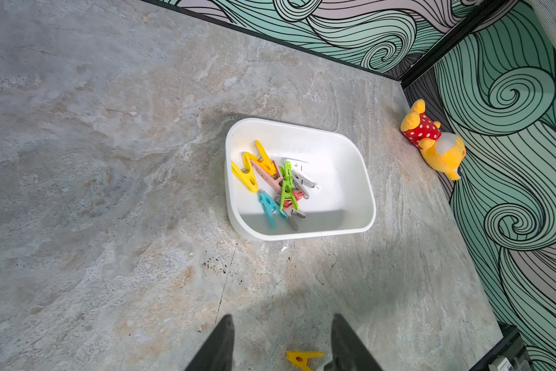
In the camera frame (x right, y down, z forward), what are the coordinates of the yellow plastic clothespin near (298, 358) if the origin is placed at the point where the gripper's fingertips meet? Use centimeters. (2.1, 15.2, 19.7)
